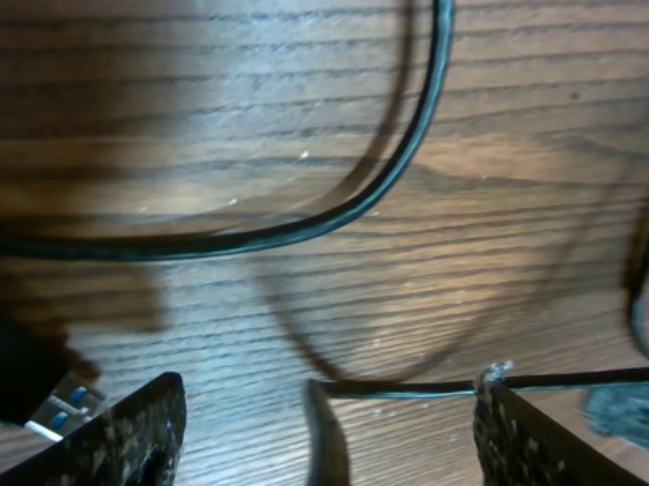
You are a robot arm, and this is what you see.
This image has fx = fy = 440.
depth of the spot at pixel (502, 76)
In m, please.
0.11 m
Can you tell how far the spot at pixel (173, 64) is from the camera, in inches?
3 in
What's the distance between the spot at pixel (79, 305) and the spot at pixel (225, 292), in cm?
3 cm
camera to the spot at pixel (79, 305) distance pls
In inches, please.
4 in
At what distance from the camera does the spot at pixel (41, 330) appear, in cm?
10 cm
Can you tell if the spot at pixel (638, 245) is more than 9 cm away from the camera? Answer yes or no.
yes
